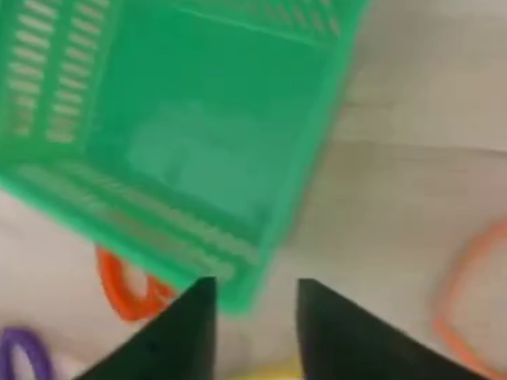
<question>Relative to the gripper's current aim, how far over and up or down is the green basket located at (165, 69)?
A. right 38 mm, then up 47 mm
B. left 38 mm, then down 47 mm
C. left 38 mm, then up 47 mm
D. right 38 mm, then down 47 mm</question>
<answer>C</answer>
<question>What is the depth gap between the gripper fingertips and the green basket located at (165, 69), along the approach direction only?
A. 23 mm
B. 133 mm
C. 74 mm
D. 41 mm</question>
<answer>B</answer>
